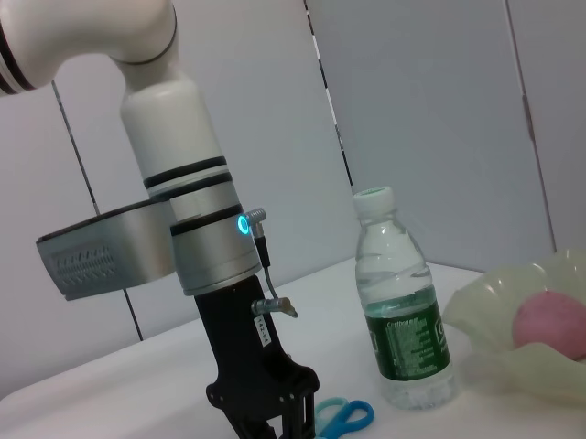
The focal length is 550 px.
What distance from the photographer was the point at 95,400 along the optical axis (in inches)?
25.44

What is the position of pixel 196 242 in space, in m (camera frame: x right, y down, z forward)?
(-0.066, 0.014, 0.356)

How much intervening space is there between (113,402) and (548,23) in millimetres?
594

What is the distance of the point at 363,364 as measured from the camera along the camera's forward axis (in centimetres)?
55.0

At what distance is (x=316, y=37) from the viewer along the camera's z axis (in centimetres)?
89.7

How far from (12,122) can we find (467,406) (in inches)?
26.29

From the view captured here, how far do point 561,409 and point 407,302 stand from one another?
12.9cm

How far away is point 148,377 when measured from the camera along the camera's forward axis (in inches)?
26.40

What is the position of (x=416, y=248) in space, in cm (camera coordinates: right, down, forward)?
(9.2, 2.1, 43.6)

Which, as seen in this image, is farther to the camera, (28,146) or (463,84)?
(28,146)

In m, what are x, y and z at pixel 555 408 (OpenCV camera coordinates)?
(0.184, 0.135, 0.402)

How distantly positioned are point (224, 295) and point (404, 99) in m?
0.478

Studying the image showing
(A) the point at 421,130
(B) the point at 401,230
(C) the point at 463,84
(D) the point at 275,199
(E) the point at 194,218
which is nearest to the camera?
(E) the point at 194,218

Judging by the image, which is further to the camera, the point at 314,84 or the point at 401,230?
the point at 314,84

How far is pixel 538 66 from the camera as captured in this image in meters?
0.543

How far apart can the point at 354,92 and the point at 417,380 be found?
526 millimetres

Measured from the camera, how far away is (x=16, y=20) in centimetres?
33.3

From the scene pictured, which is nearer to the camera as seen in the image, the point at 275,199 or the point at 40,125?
the point at 40,125

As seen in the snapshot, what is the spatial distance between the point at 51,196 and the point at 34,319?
0.174 m

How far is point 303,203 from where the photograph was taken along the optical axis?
36.14 inches

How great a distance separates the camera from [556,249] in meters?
0.596

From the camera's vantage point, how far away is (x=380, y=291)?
16.87 inches

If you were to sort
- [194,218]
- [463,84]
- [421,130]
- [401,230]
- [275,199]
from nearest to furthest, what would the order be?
1. [194,218]
2. [401,230]
3. [463,84]
4. [421,130]
5. [275,199]
